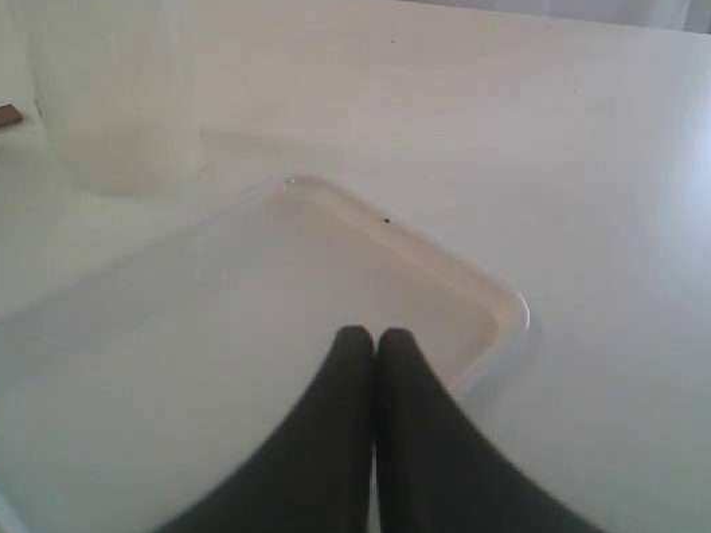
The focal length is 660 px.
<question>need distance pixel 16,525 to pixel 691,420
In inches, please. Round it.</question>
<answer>10</answer>
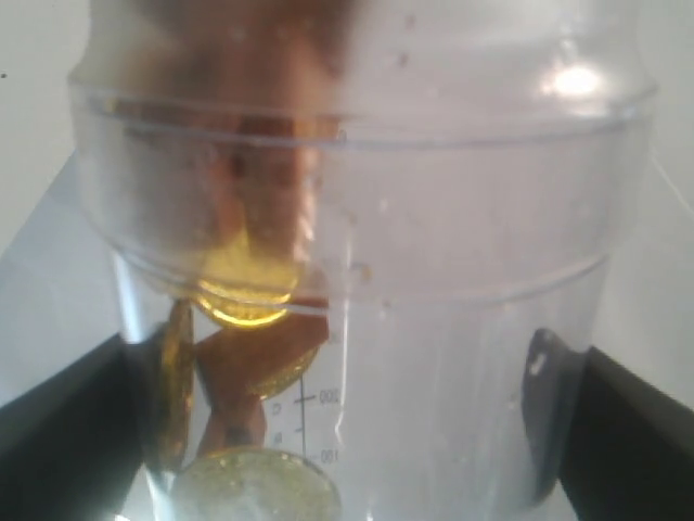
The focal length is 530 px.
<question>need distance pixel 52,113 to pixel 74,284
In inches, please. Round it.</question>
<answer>7</answer>
